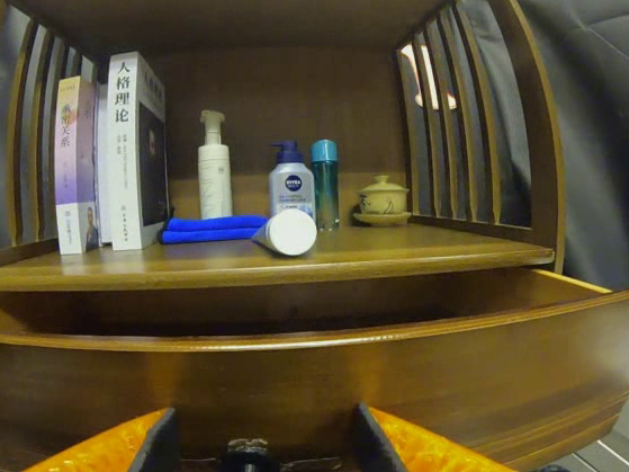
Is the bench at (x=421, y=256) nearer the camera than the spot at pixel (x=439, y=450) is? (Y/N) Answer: N
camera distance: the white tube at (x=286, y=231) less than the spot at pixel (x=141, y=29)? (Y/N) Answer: Y
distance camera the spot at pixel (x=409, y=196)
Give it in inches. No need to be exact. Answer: 24 inches
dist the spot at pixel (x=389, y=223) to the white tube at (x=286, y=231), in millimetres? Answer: 275 millimetres
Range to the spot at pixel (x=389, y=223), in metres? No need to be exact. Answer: 0.53 metres
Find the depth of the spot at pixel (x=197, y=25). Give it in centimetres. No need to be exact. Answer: 45 centimetres
